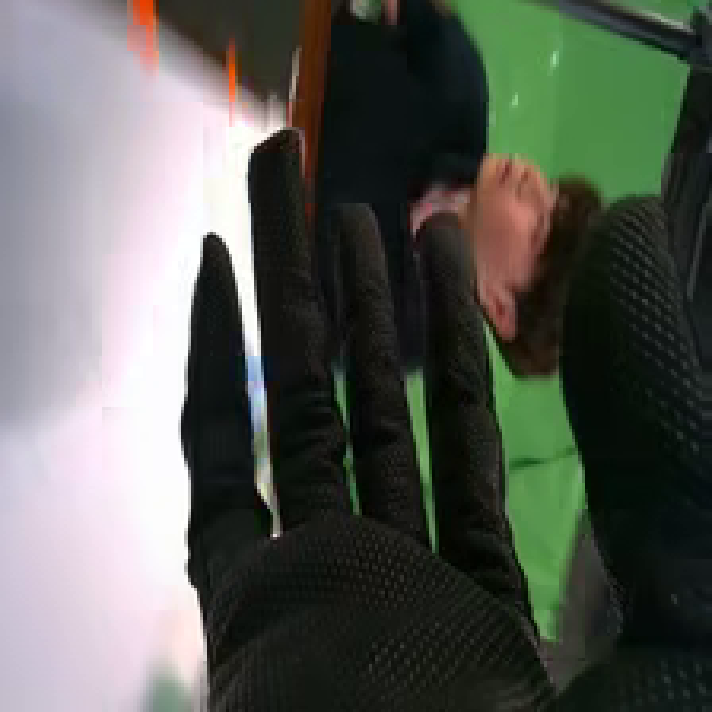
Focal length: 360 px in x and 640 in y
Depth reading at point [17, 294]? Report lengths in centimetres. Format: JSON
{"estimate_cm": 12.0}
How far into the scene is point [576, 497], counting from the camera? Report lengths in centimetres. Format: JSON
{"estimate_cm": 141.8}
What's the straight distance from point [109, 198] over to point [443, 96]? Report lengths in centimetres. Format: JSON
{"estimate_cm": 56.9}
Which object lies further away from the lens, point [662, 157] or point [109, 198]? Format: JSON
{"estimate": "point [662, 157]"}
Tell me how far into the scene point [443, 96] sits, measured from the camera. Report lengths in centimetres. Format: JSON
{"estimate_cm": 61.6}
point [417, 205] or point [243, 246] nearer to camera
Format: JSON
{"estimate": "point [243, 246]"}
